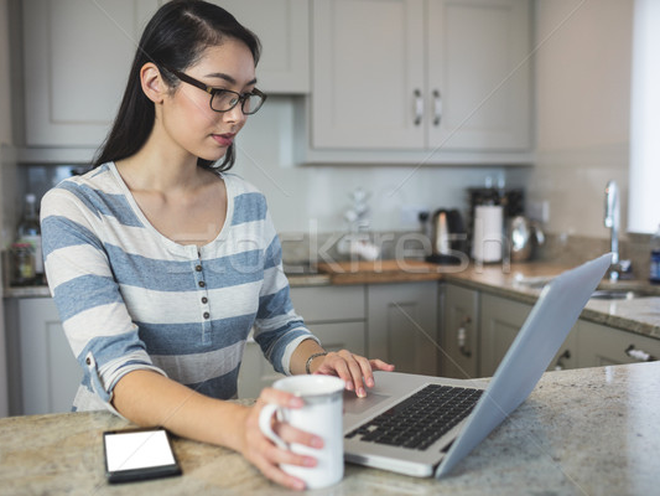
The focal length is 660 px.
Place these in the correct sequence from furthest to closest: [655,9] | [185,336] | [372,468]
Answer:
[655,9], [185,336], [372,468]

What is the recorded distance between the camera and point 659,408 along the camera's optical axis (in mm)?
919

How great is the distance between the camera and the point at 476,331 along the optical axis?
2603 mm

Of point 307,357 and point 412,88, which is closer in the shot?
point 307,357

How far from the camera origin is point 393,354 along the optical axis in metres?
2.79

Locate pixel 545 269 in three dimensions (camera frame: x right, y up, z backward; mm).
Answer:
(933, -94, -2850)

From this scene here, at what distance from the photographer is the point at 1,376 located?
7.79ft

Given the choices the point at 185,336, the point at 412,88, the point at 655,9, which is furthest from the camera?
the point at 412,88

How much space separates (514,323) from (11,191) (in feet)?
6.60

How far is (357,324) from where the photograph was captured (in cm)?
272

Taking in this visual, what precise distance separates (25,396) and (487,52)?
243 cm

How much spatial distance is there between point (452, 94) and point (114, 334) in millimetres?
2376

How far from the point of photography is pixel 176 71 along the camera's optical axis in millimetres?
1207

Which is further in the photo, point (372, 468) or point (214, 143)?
point (214, 143)

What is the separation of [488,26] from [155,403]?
2.68 m

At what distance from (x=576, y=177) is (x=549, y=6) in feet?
2.65

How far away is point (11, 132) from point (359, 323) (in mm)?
1566

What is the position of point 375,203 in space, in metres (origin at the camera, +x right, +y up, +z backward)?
(0.23, 0.22, -3.30)

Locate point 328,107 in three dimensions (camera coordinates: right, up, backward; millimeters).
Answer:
(-5, 606, -2850)

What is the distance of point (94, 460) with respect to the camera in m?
0.75

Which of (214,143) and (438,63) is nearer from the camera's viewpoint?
(214,143)

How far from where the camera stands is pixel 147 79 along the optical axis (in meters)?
1.23

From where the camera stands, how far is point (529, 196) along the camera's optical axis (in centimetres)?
328
